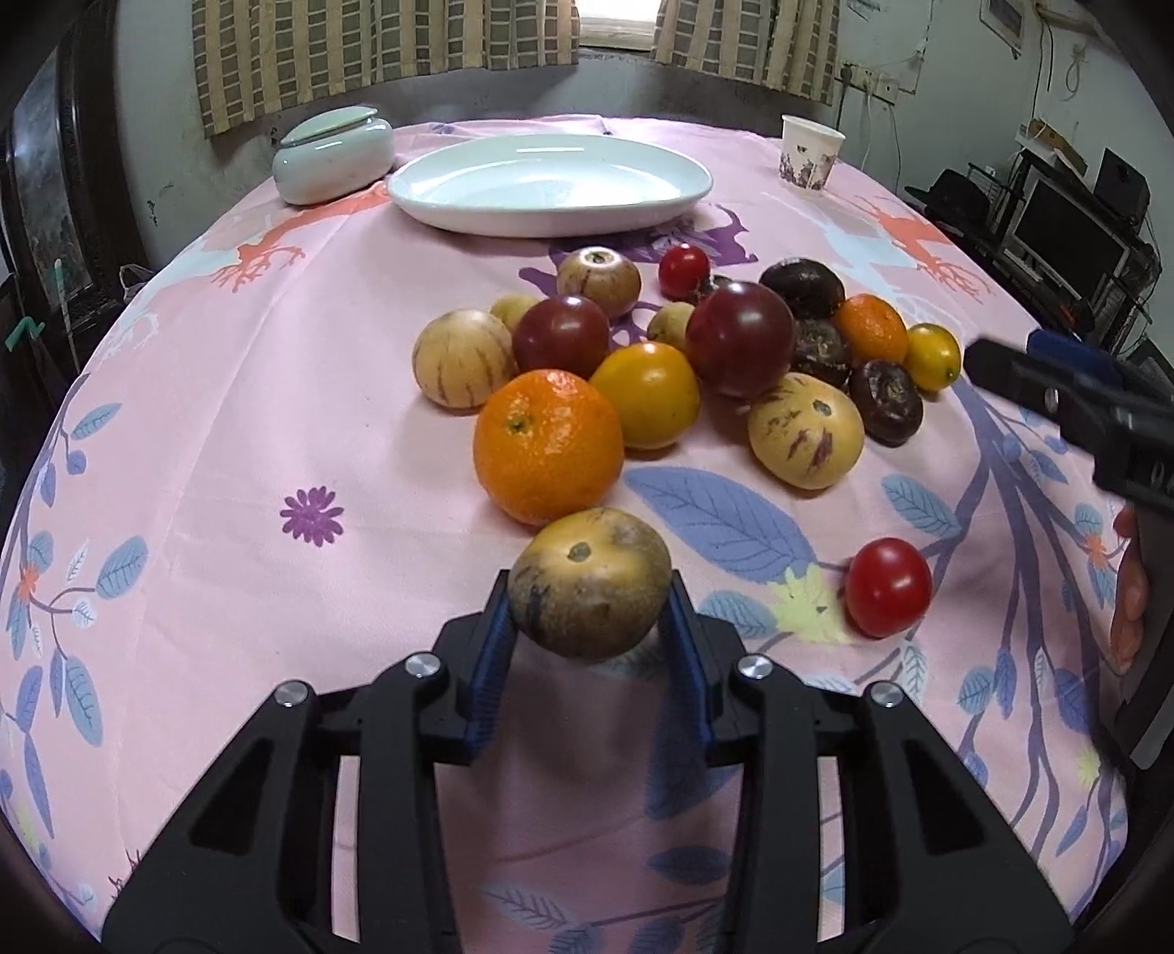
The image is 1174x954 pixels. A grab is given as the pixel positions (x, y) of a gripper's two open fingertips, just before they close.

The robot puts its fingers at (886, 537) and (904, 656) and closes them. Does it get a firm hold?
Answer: Yes

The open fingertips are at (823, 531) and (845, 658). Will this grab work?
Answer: No

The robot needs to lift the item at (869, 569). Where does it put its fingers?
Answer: [[838, 529], [913, 658]]

